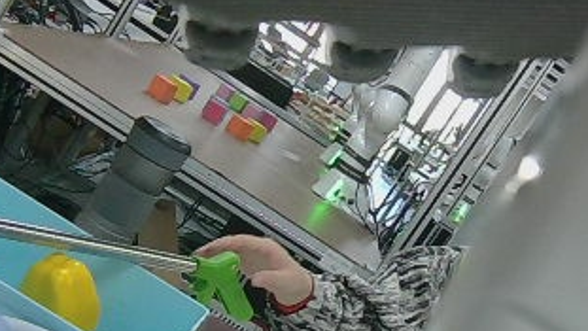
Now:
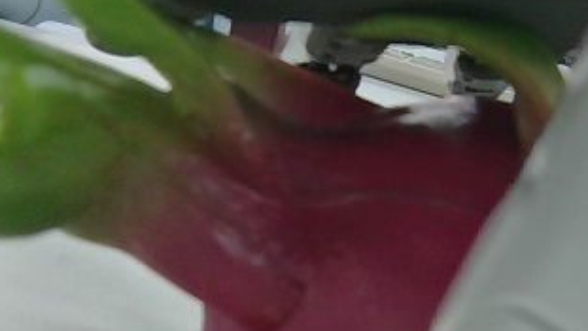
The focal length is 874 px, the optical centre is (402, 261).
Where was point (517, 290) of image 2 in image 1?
moved
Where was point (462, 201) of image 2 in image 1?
out of view
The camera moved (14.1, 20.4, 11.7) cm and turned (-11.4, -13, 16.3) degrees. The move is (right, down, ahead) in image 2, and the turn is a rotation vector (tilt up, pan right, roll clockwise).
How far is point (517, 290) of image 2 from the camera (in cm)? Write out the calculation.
Match in image 1: it moved, so can't triangulate
Estimated depth ≈ 7.0 cm
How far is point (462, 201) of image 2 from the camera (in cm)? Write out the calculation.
Match in image 1: out of view, so can't triangulate
Estimated depth ≈ 12.1 cm
